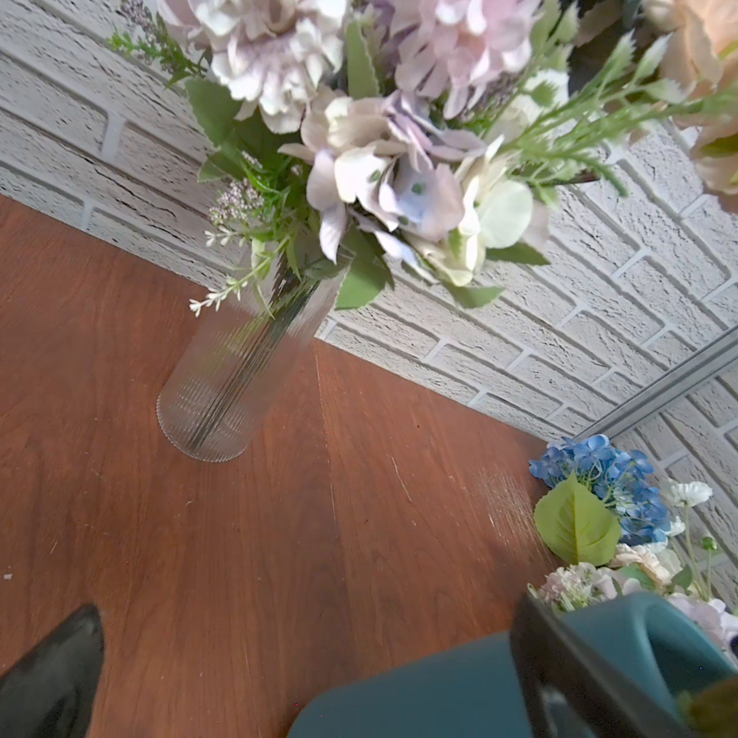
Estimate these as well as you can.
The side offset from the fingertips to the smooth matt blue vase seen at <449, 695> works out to 0.057 meters right.
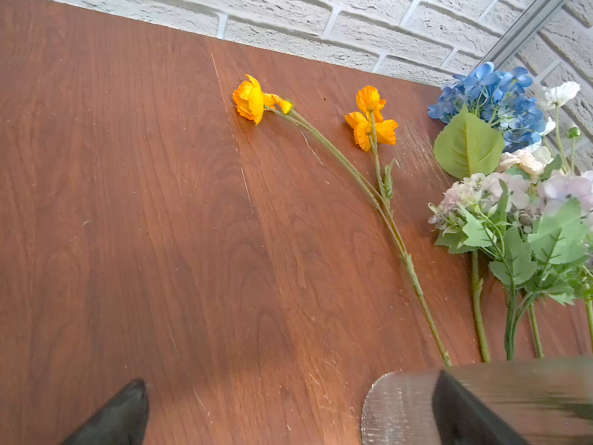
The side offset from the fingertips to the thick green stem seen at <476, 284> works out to 0.224 meters right.
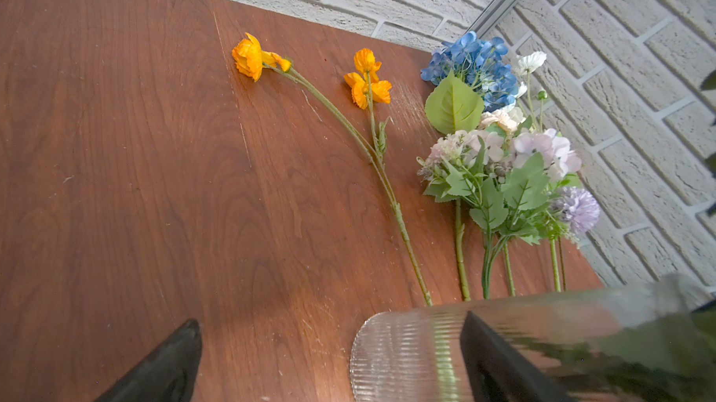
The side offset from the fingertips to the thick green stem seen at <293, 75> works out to 0.056 meters left.
